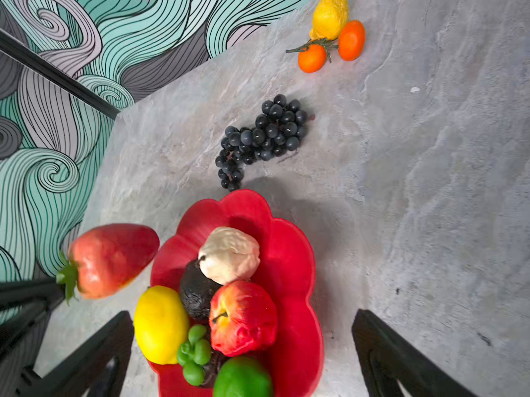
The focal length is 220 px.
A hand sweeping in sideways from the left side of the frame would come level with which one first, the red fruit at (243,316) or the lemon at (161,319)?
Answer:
the lemon
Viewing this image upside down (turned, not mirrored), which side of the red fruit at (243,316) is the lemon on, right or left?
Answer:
right
